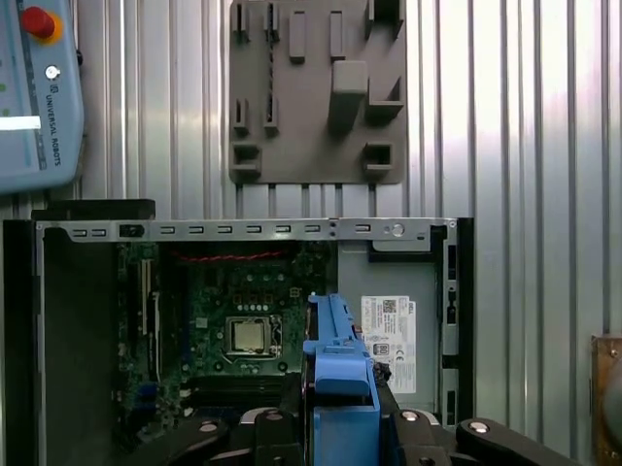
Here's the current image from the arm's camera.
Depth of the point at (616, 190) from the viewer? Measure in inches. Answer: 17.7
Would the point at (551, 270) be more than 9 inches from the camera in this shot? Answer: Yes.
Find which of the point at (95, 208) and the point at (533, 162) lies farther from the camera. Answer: point at (533, 162)
